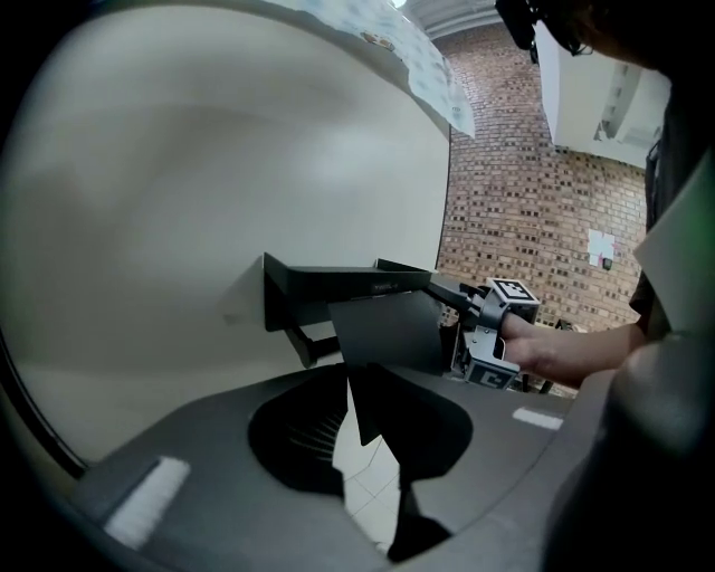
distance from camera to the holder near (334, 278) (cm) = 11.5
pixel (418, 254) depth (from camera) (cm) = 35.5
depth at pixel (340, 254) (cm) = 22.8
pixel (420, 168) depth (from camera) (cm) = 29.9
depth of pixel (312, 222) (cm) = 19.2
pixel (501, 230) depth value (cm) = 151.8
